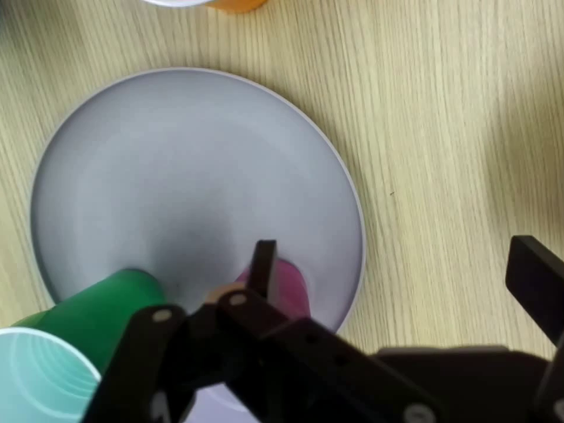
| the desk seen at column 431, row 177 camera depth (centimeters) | 31.4 |
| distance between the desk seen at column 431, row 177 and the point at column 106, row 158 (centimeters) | 24.8 |
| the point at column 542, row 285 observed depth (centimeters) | 13.2 |
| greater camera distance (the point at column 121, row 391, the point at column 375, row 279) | point at column 375, row 279 |
